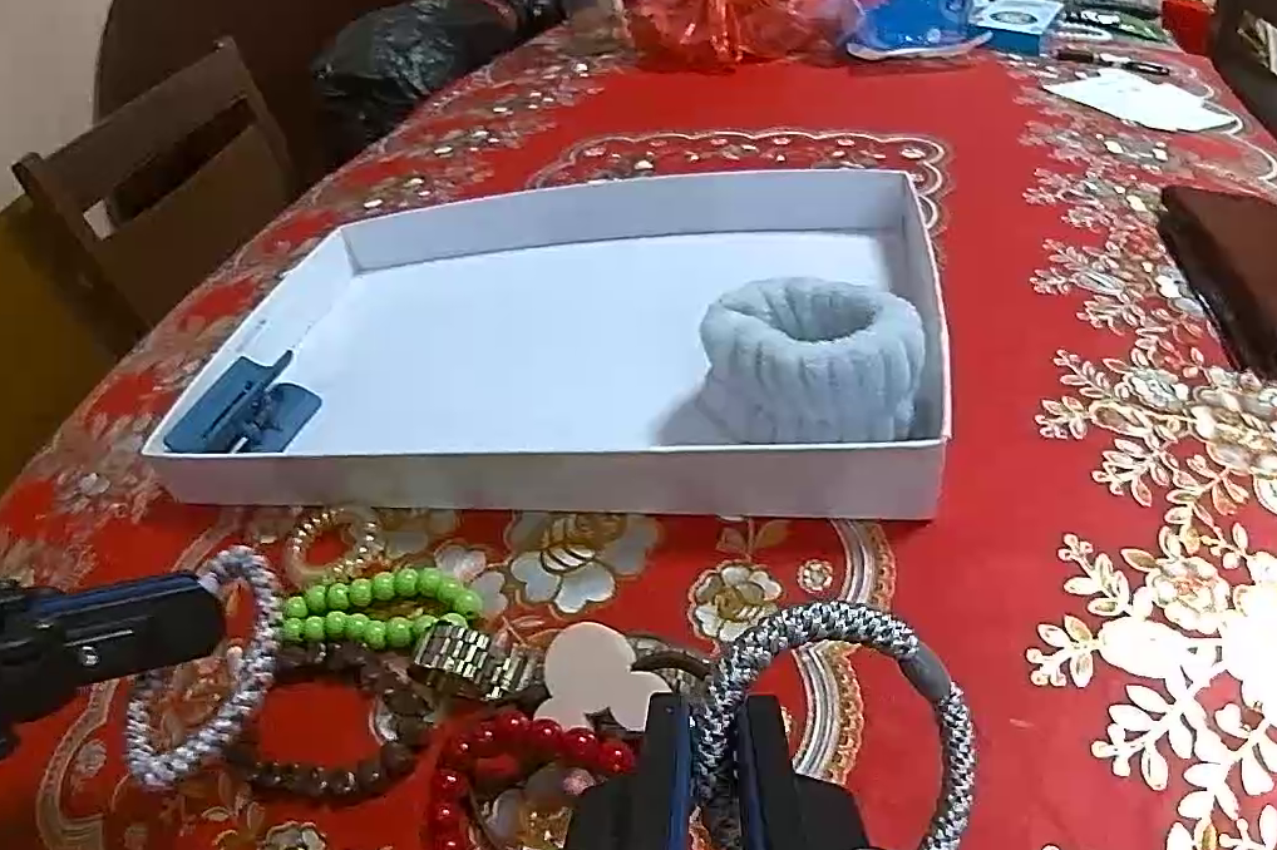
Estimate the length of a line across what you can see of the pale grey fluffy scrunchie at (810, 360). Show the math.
True size ≈ 7.1 cm
Edges: (709, 361), (923, 361)
Size in pixels = 923 − 709 = 214 px
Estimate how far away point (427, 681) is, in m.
0.22
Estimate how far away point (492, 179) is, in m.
0.51
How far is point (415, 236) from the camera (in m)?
0.42
